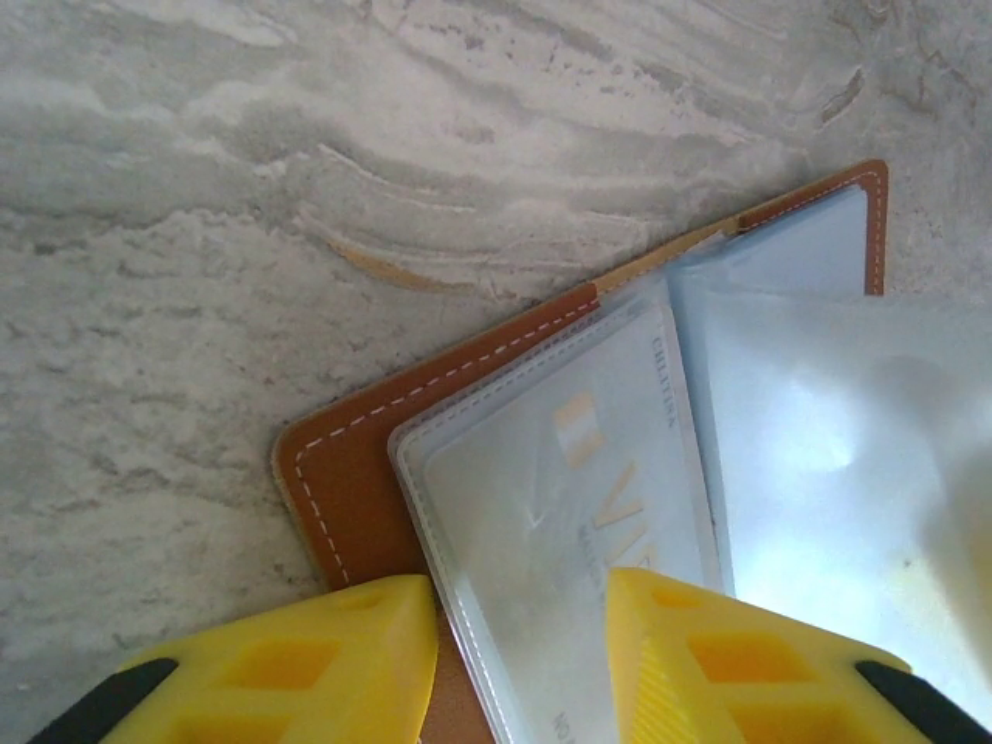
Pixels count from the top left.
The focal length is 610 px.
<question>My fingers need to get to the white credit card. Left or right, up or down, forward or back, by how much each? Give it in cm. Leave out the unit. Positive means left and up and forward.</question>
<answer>-0.7, 1.4, 1.3</answer>
